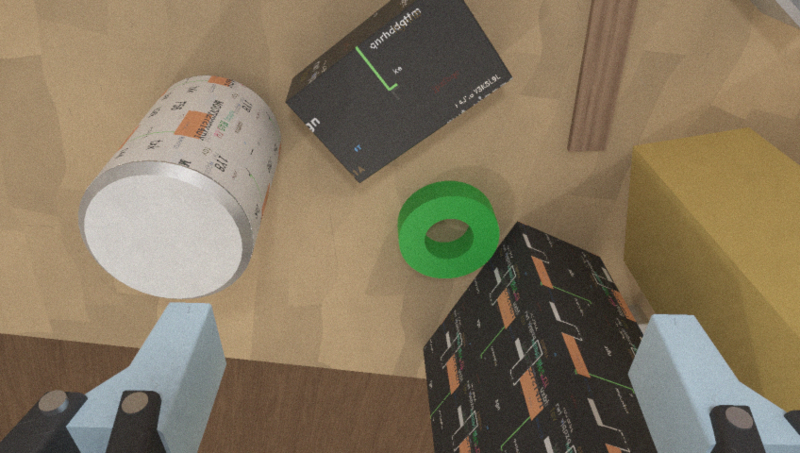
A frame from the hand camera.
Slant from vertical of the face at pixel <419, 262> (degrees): 90°
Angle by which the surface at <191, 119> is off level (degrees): 90°
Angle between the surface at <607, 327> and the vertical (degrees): 0°
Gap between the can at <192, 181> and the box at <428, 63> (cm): 2.1 cm
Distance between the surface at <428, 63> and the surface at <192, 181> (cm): 12.7 cm
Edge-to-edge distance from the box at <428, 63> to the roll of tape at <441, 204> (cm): 4.3 cm
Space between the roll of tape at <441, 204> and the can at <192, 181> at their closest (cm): 8.5 cm
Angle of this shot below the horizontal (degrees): 56°
